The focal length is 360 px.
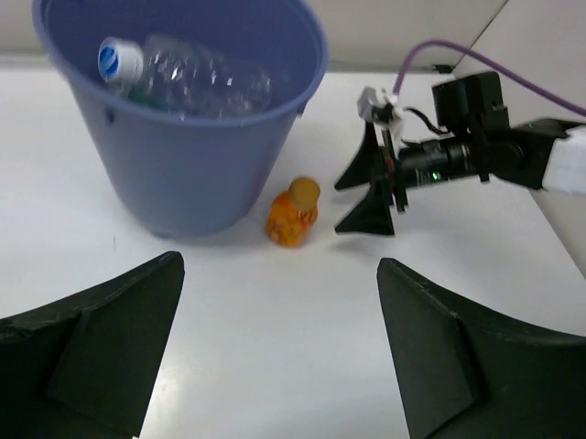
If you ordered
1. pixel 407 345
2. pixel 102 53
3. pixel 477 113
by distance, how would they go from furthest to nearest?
pixel 477 113, pixel 102 53, pixel 407 345

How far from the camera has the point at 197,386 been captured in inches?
16.60

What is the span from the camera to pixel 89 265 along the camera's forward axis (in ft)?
1.486

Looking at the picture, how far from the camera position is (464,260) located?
615 mm

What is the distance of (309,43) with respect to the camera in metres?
0.368

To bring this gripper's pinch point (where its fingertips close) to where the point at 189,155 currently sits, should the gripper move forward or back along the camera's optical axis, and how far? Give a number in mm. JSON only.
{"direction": "forward", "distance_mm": 148}

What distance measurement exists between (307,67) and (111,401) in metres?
0.355

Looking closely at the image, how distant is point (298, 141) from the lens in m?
0.643

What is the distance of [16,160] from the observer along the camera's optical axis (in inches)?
19.36

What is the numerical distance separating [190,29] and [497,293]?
60.6cm

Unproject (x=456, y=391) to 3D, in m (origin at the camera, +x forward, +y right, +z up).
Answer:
(0.077, 0.035, -0.036)

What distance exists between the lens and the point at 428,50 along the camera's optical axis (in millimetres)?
863

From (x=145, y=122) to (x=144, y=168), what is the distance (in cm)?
7.7

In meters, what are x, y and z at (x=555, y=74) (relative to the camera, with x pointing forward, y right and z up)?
(0.700, 0.516, 0.292)

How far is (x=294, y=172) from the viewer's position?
60.8cm

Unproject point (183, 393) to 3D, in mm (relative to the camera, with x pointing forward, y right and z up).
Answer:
(414, -127, -198)

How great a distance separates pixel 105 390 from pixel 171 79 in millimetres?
313

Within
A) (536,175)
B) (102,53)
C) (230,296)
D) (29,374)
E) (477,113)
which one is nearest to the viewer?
(29,374)

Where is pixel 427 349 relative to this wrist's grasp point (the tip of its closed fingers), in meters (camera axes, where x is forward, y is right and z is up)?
(-0.056, 0.041, -0.017)

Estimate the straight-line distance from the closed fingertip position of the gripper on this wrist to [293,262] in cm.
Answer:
38.2

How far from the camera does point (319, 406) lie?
1.462 ft

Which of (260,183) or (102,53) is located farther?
(260,183)

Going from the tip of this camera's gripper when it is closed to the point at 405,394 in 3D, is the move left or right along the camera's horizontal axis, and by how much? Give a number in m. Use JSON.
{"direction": "right", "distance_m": 0.041}

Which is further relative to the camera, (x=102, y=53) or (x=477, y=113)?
(x=477, y=113)

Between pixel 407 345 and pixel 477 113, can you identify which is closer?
pixel 407 345

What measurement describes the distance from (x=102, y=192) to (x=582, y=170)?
560mm

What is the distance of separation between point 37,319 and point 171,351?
389 mm
